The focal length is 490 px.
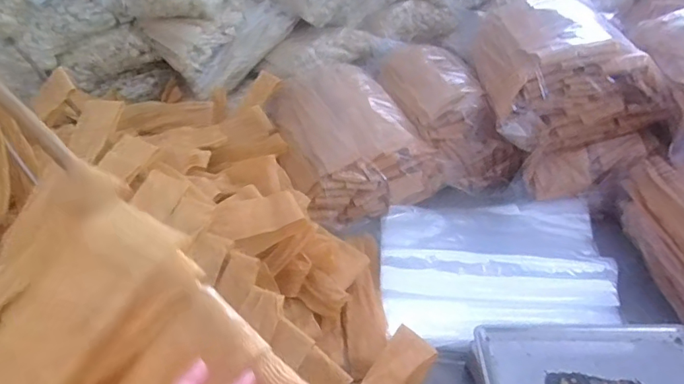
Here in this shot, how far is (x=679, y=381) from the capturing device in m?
0.709

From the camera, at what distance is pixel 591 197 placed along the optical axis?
41.71 inches

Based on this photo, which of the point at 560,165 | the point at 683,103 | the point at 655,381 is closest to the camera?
the point at 655,381

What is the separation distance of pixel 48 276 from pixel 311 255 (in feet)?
1.678

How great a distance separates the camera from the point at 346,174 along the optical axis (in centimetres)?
105.3

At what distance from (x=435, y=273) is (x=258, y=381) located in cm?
63.5

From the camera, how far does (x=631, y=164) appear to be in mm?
1028

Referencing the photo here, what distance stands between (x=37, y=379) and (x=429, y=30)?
4.475 ft

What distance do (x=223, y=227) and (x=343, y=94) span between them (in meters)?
0.468

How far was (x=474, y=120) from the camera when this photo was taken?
3.508ft

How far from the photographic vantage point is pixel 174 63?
1.389m

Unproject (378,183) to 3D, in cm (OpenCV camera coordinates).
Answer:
(8.1, -1.8, 107.7)

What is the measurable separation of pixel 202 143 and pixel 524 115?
2.404 ft

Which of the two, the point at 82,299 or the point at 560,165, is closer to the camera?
the point at 82,299

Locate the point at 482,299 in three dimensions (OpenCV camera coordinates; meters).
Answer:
(0.276, 0.212, 0.957)

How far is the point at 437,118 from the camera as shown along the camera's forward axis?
1109mm

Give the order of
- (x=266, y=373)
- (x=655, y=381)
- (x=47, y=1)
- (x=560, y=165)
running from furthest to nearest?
(x=47, y=1) → (x=560, y=165) → (x=655, y=381) → (x=266, y=373)

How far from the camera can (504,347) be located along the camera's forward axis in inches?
29.97

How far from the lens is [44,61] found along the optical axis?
139.4 cm

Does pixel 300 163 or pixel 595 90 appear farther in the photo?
pixel 300 163

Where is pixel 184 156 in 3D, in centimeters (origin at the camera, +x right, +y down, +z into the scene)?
(-36.1, -8.2, 111.8)

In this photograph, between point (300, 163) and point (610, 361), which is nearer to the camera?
point (610, 361)

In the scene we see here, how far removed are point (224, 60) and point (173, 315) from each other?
3.643 ft
